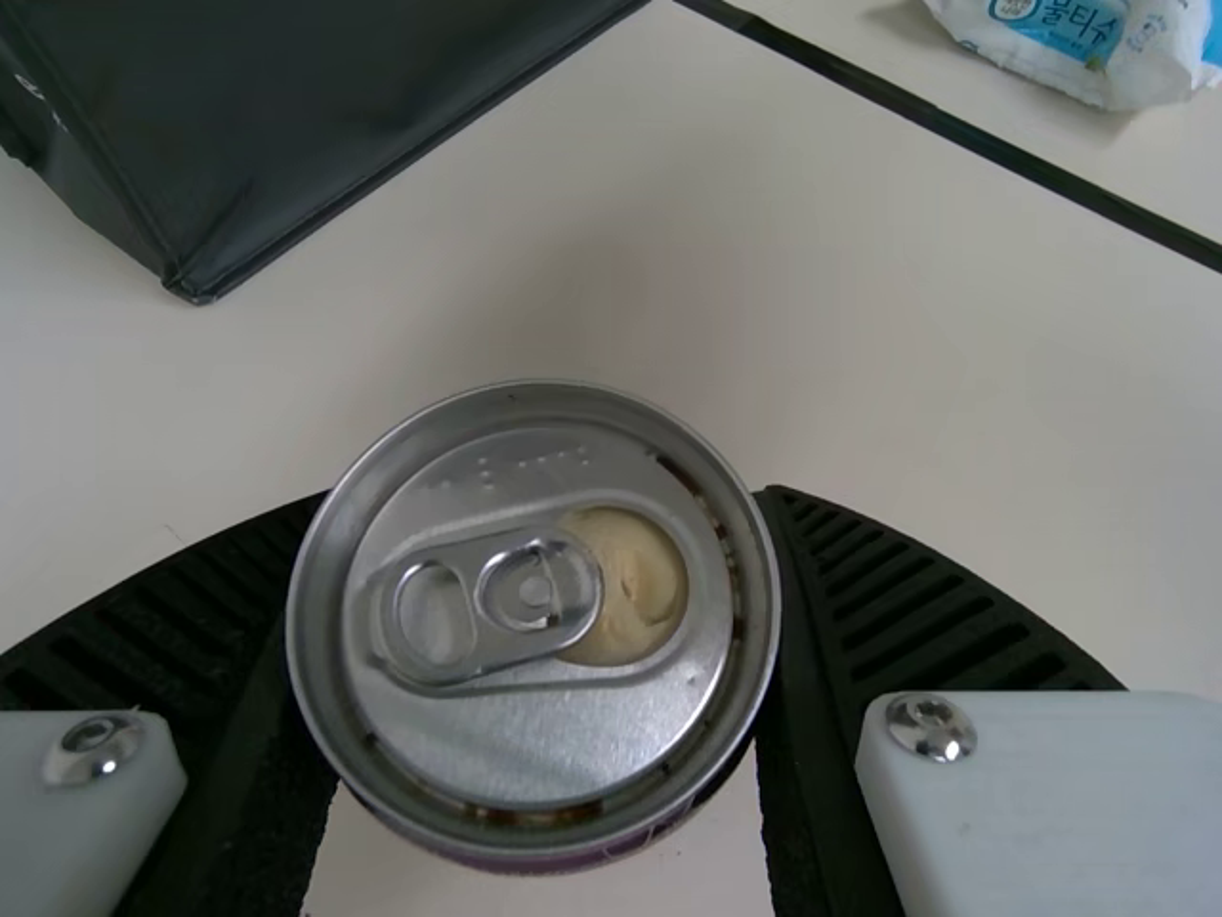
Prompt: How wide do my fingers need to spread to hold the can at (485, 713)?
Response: The can at (485, 713): about 0.057 m.

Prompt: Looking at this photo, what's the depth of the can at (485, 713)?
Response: Approximately 0.084 m.

